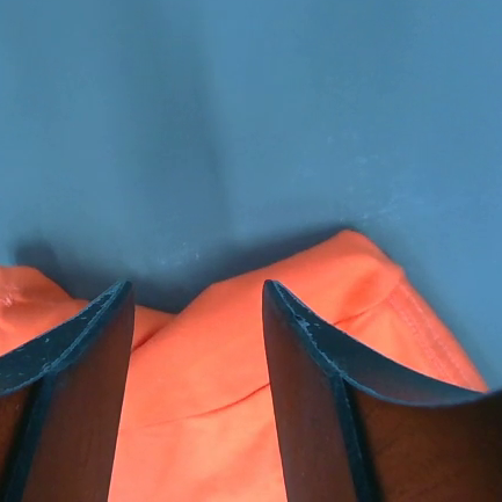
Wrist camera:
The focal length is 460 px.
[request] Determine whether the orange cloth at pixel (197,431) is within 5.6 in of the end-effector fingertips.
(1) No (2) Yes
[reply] 2
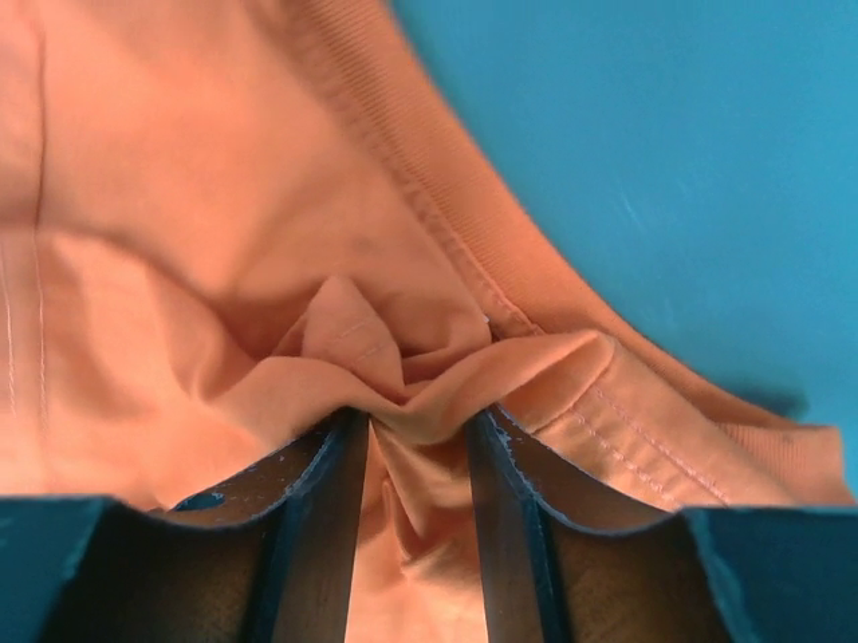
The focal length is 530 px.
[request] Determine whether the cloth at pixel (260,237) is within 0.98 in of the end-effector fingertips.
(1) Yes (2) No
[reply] 2
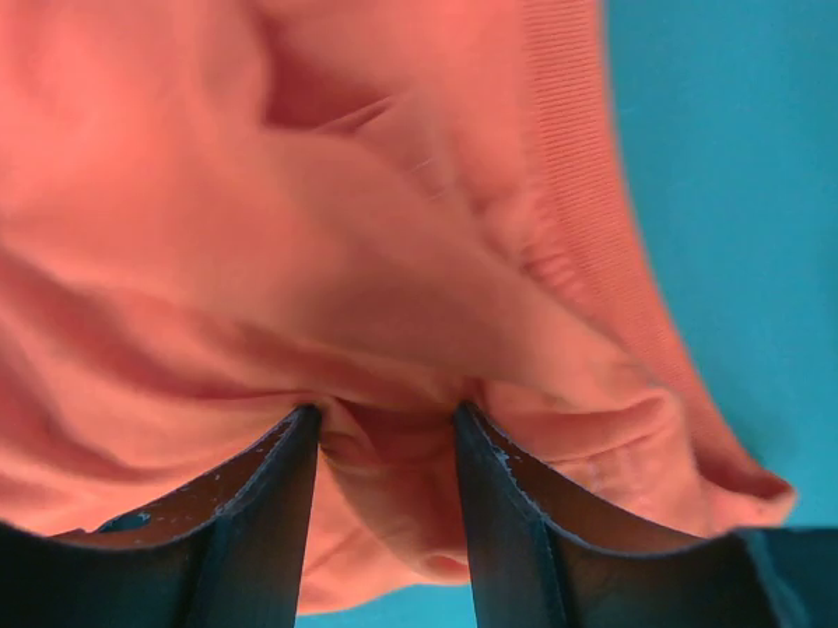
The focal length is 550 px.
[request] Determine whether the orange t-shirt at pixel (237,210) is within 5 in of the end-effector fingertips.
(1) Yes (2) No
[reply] 1
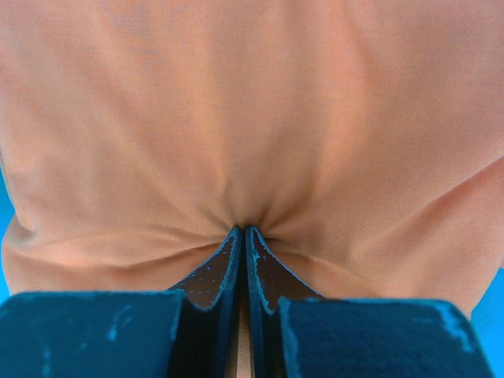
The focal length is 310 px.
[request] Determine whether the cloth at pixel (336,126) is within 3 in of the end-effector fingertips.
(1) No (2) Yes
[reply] 2
